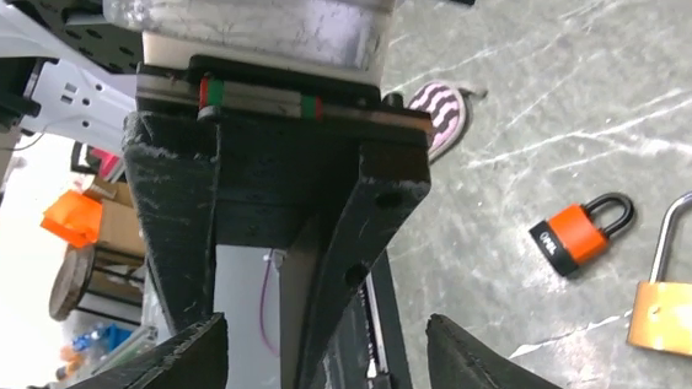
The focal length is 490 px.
Which side of the orange padlock seen at <569, 237> is its far side from the gripper, left or right, as the camera sees it?
right

In a left-right flipped copy of this image, is the orange padlock seen at <569, 237> to the left or right of the gripper?
left

